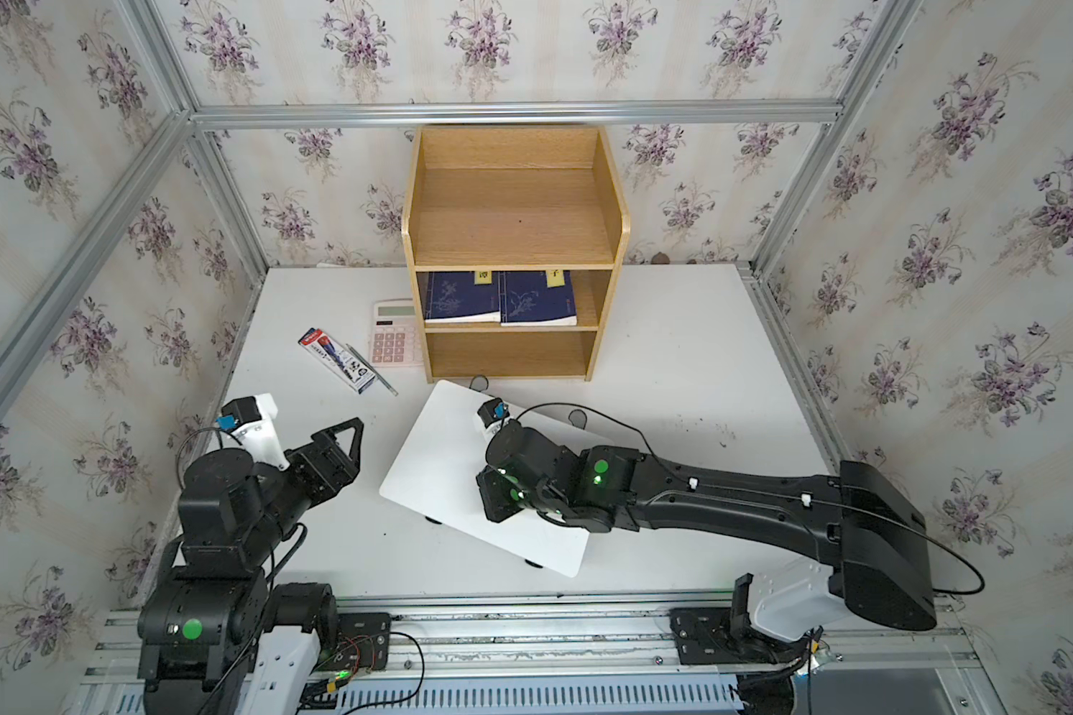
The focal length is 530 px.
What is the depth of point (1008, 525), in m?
0.703
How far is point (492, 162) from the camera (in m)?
0.932
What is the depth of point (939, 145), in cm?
80.7
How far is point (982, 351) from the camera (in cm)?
74.6
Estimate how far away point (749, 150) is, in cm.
106.5
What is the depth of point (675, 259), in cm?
126.1
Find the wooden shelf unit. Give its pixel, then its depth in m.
(516, 238), 0.825 m
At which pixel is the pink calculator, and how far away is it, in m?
(397, 340), 1.076 m
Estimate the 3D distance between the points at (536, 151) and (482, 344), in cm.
39.0
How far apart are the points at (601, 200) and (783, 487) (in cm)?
54.8
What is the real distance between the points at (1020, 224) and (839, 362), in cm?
39.7
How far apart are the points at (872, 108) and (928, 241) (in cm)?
26.9
